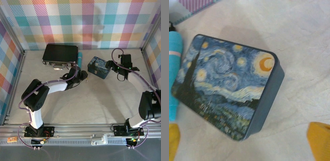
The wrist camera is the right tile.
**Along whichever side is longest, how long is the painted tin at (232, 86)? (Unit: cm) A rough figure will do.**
18 cm.

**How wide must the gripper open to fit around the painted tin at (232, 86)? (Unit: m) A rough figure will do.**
0.13 m.

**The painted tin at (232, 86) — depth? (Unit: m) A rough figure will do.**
0.19 m.

